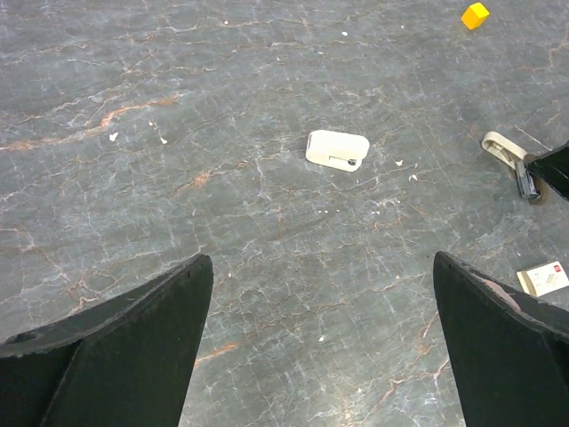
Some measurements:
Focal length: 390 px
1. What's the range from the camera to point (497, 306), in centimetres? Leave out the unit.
8.9
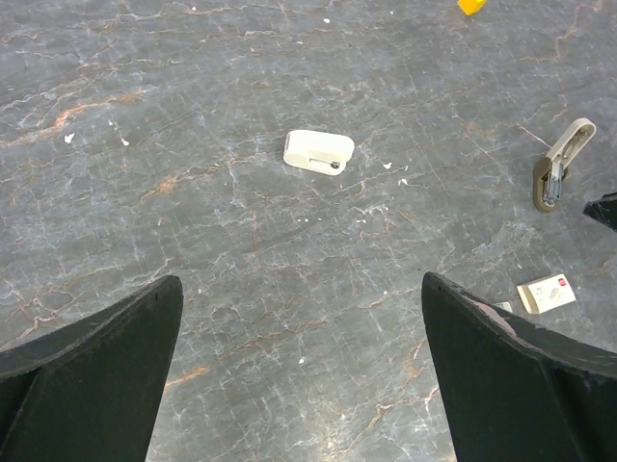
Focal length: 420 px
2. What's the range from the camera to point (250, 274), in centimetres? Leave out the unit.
37.5
